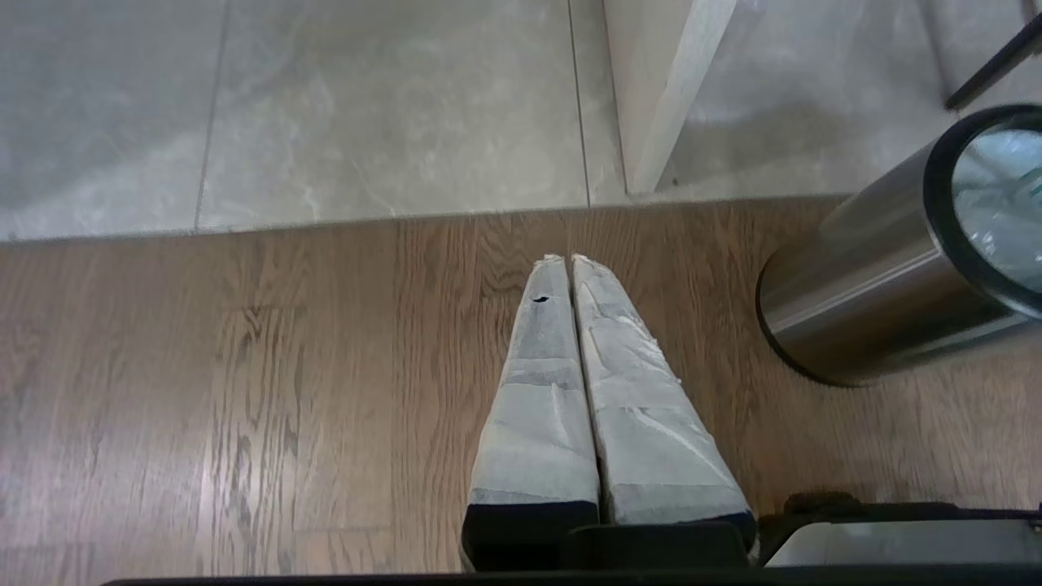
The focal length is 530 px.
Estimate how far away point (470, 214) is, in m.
0.81
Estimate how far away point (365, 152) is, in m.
0.85
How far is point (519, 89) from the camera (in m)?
0.88
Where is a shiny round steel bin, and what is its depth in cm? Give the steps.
Location: (906, 287)
Edge pixels: (888, 172), (942, 356)
Apparent span = sqrt((942 - 888)**2 + (356 - 172)**2) = 192 px
True span ~ 19.1 cm
Depth = focal length * true span / apparent span = 530 * 19.1 / 192 = 52.7 cm
